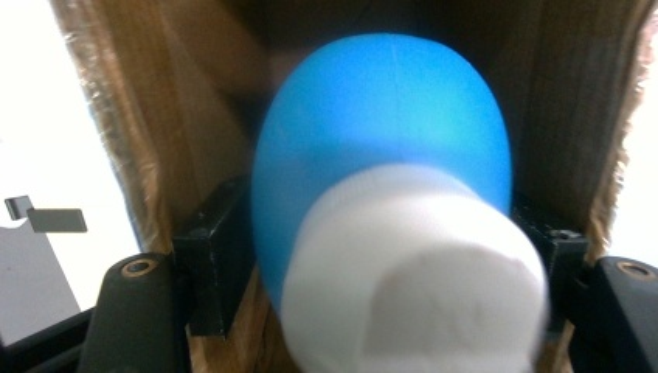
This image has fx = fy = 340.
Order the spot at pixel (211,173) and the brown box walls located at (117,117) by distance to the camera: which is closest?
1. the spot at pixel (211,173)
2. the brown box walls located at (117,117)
2
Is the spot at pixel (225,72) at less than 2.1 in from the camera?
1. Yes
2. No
2
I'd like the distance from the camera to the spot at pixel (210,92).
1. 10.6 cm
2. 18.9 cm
1
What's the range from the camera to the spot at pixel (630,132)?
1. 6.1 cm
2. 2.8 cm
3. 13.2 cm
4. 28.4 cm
1
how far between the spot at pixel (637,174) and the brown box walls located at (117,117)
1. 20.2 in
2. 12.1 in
2
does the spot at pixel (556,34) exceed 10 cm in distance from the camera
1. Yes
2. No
2
